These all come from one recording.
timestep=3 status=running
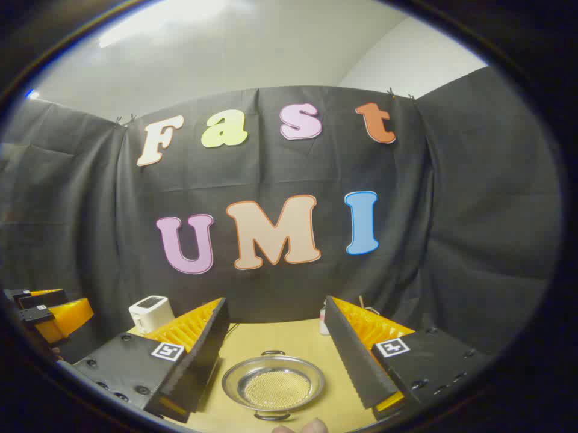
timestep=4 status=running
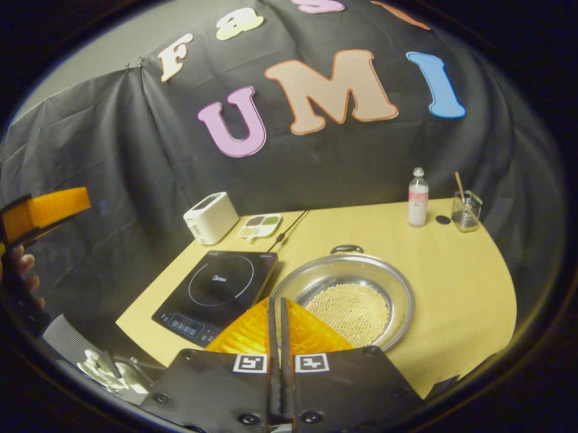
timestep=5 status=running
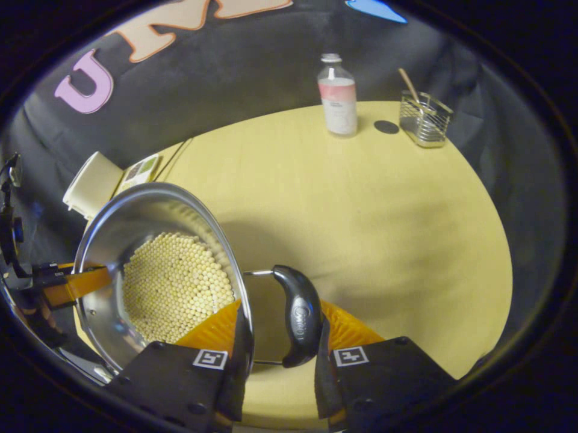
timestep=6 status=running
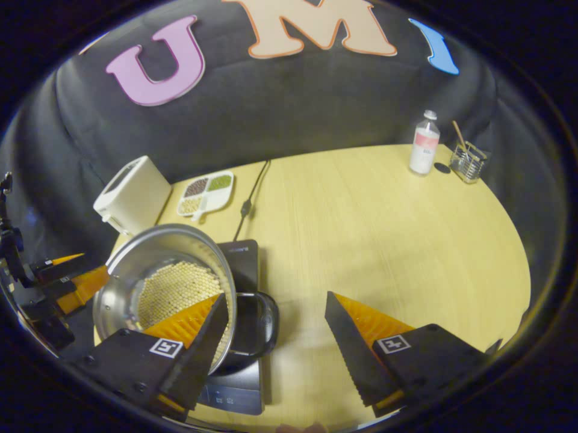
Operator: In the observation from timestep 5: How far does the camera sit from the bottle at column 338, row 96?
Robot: 254 mm, roughly.
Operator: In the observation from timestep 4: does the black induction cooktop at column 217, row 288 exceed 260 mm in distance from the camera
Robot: Yep.
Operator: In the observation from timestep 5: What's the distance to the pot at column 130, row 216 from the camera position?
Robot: The pot at column 130, row 216 sits about 173 mm away.
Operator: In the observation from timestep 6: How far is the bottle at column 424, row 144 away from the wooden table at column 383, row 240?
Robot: About 281 mm.
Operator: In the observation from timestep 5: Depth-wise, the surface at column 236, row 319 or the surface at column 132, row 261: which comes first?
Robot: the surface at column 236, row 319
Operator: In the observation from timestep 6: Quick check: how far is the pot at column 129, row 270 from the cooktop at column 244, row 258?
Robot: 202 mm
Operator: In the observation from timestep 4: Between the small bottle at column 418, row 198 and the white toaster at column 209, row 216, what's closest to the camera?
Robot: That's the small bottle.
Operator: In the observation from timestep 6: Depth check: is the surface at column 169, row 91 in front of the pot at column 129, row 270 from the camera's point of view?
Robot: Nope.
